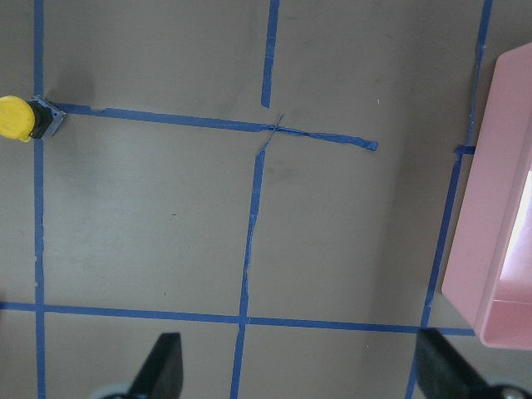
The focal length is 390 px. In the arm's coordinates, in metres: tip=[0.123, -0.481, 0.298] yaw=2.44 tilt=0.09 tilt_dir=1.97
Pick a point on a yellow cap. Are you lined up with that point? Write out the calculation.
Yellow cap: at (17, 118)
Spot straight below the gripper: (259, 213)
Gap right in the picture ≈ -0.219 m
Gap up in the picture ≈ 0.108 m
Picture right, in the arm's axes = (cos(yaw), sin(yaw)) = (cos(2.44), sin(2.44)) = (-0.764, 0.645)
Picture up, in the arm's axes = (-sin(yaw), cos(yaw)) = (-0.645, -0.764)
Move = gap right × picture right + gap up × picture up = -0.219 × (-0.764, 0.645) + 0.108 × (-0.645, -0.764) = (0.098, -0.224) m
Goal = tip + move = (0.123, -0.481) + (0.098, -0.224) = (0.221, -0.705) m
Distance to move = √(0.098² + (-0.224)²) = 0.244 m
Lined up (within 0.02 m)? 0.244 ≥ 0.02, so no
